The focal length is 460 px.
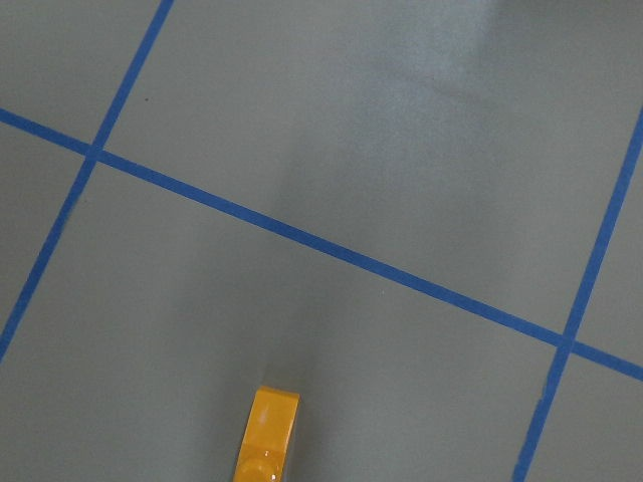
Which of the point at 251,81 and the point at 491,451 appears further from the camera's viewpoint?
the point at 251,81

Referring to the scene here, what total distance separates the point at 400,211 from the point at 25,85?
0.33 metres

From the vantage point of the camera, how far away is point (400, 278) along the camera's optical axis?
0.36m

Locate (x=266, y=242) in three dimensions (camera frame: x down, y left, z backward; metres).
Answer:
(0.002, 0.044, -0.367)

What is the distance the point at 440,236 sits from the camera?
36.6 cm

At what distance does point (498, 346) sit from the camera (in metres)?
0.36

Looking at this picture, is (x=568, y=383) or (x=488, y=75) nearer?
(x=568, y=383)

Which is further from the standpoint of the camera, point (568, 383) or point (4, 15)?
point (4, 15)

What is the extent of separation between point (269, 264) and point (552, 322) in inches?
8.78

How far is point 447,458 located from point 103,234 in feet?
1.04

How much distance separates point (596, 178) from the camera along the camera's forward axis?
369 millimetres

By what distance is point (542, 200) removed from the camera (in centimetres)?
36.8

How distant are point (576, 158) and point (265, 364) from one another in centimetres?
29.5

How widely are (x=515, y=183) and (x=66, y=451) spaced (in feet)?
1.33

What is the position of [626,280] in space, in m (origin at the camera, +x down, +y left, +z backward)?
(0.032, -0.236, -0.361)

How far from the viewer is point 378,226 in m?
0.37

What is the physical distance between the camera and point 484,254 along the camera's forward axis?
364 millimetres

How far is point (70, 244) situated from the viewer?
0.37 meters

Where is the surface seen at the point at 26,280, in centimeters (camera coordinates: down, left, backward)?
(3.2, 23.3, -36.5)

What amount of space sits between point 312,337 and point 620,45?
0.35 m

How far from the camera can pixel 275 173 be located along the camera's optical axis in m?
0.37
